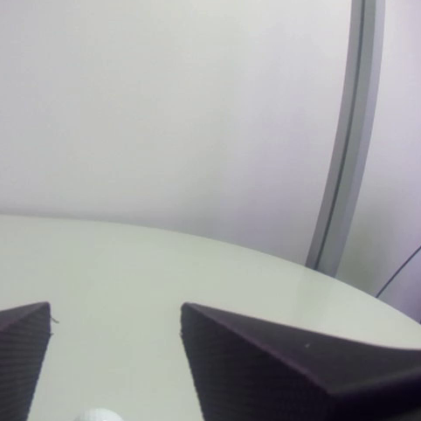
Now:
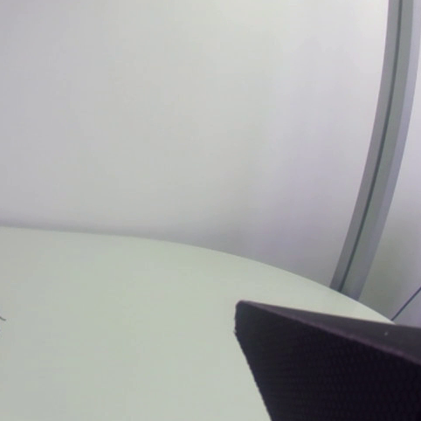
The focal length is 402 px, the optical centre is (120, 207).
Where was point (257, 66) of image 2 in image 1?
[223, 52]
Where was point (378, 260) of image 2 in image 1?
[352, 247]
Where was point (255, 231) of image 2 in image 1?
[225, 216]
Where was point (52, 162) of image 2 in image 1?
[21, 148]
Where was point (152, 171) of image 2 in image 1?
[120, 156]
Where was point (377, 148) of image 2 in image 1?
[345, 125]
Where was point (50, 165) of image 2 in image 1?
[18, 151]
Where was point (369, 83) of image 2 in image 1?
[335, 69]
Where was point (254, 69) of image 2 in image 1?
[220, 55]
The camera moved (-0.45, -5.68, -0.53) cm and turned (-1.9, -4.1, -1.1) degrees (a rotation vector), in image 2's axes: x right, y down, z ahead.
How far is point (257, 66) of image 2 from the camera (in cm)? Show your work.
Same point in image 1: (223, 52)
Lens distortion: too large to triangulate
Depth ≈ 75.7 cm
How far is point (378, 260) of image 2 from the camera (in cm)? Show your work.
Same point in image 1: (352, 247)
Lens distortion: too large to triangulate
Depth ≈ 96.8 cm
